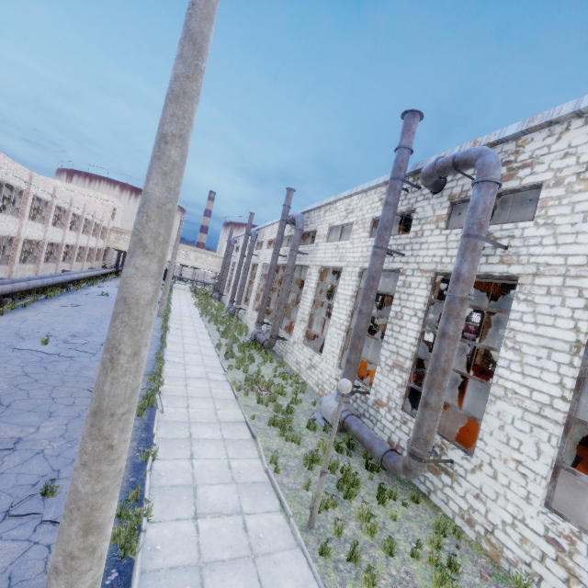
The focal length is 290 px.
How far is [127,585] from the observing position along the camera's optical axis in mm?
4684

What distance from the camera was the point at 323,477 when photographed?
21.7 ft

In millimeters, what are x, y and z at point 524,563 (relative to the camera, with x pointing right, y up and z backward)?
(5097, -5972, -6512)

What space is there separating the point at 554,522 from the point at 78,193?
58.1 metres

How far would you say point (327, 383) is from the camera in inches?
596

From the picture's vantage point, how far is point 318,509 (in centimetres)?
665

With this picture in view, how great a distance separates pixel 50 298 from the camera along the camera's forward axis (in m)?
22.9

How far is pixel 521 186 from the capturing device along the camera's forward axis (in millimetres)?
8289

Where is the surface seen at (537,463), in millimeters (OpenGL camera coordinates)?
(5523, -3838, -6656)

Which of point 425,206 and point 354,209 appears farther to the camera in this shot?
point 354,209

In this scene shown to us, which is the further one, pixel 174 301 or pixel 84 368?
pixel 174 301

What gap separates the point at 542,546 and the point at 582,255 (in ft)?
21.0

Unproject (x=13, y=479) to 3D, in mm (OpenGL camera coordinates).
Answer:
(-5844, -3854, -6121)

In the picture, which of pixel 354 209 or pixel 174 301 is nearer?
pixel 354 209

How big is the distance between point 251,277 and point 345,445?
2678 centimetres

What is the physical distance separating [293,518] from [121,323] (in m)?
6.56

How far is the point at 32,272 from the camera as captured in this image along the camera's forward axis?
2528 centimetres

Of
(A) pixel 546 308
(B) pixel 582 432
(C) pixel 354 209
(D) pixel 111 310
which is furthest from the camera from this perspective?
(D) pixel 111 310

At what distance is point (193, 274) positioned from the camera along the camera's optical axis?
3007 inches

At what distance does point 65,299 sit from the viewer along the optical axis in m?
23.8

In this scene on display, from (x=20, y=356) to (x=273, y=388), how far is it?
10.4 metres

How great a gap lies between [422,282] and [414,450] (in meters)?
5.64

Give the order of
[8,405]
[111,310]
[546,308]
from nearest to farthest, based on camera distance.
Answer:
[546,308] → [8,405] → [111,310]
